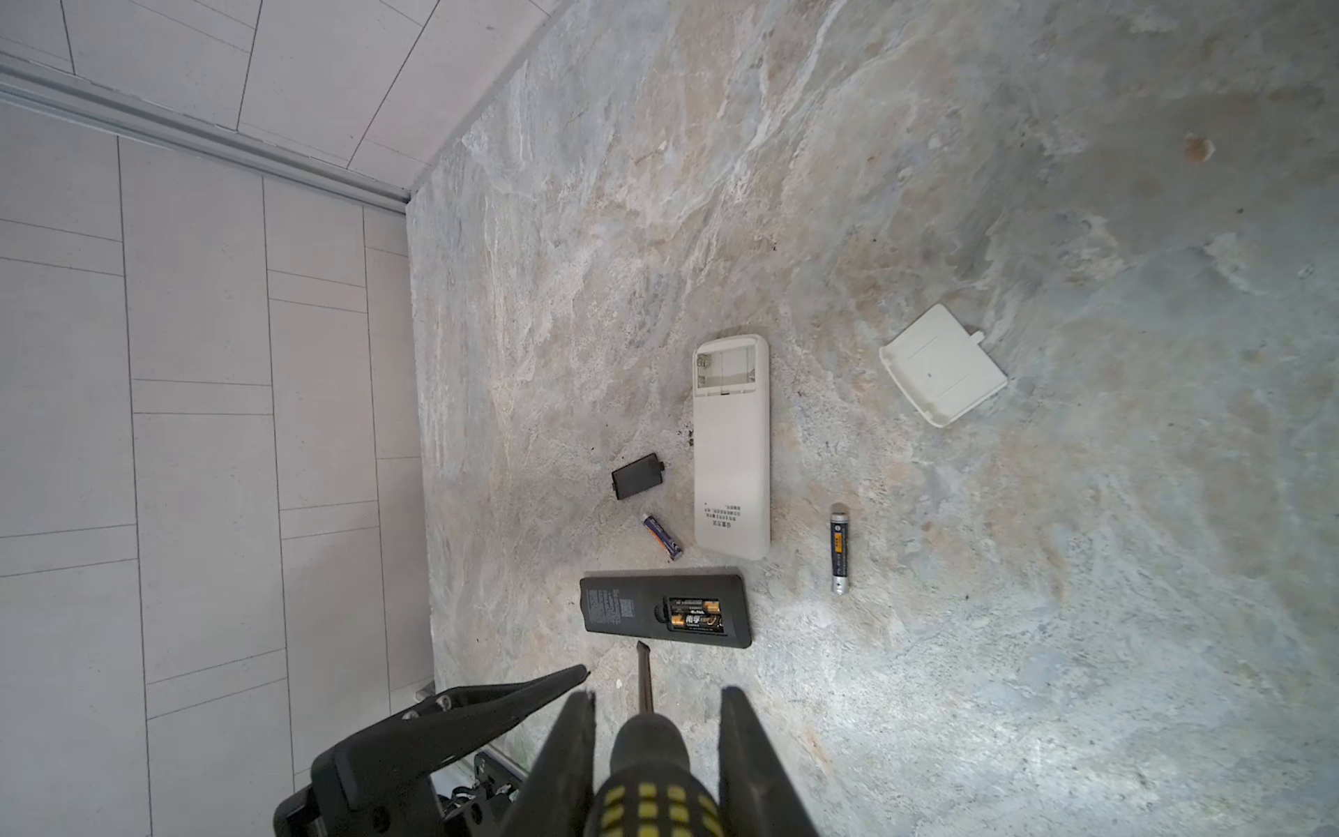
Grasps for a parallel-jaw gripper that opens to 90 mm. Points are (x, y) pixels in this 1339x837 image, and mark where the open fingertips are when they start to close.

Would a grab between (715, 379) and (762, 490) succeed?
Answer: No

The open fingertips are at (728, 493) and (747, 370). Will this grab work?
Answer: No

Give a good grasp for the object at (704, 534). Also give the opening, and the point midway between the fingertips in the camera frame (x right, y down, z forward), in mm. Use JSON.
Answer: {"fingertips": [[691, 433], [792, 432]], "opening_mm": 79, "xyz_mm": [62, -11, 316]}

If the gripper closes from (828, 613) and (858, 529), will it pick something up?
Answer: No

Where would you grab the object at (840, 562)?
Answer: [[818, 547], [871, 553]]

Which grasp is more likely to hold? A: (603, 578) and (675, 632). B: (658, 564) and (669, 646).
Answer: B

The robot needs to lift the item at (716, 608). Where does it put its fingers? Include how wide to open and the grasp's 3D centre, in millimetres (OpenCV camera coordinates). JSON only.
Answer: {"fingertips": [[648, 559], [660, 649]], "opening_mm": 66, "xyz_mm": [7, 114, 375]}

